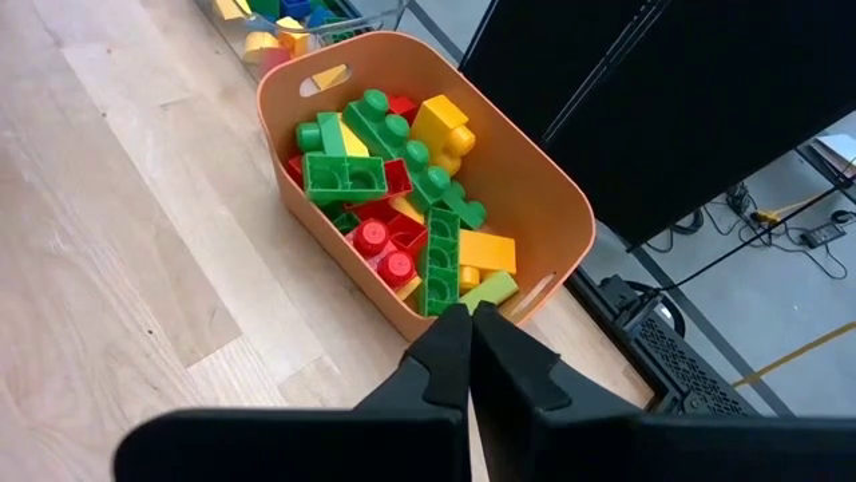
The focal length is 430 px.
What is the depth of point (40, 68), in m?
0.408
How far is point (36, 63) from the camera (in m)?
0.409
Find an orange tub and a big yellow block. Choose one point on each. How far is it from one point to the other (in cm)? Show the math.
Orange tub: at (510, 176), depth: about 41.8 cm
Big yellow block: at (488, 255), depth: about 42.5 cm
Offset across the image: about 7.9 cm
Depth offset = 42.5 - 41.8 = 0.7 cm
Straight-line distance = sqrt(offset across the image^2 + depth offset^2) = sqrt(7.9^2 + 0.7^2) = 7.9 cm
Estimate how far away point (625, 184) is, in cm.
152.3
